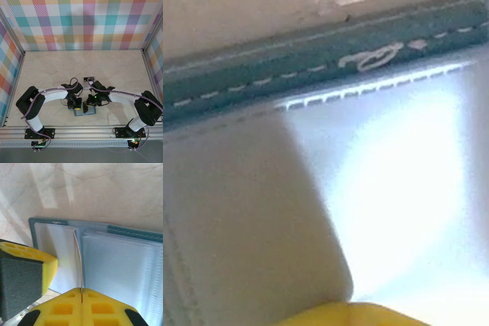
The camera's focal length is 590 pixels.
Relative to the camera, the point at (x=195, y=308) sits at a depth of 7.9 centimeters.
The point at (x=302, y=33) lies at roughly 6.4 centimeters from the camera.
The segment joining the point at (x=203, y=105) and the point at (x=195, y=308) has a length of 3.1 centimeters.
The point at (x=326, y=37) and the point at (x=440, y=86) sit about 1.5 centimeters from each other.
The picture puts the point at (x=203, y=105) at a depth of 6.3 centimeters.
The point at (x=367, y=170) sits 7.3 centimeters from the camera.
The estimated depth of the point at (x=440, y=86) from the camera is 6.9 centimeters.
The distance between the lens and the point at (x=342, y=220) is 7.7 centimeters.
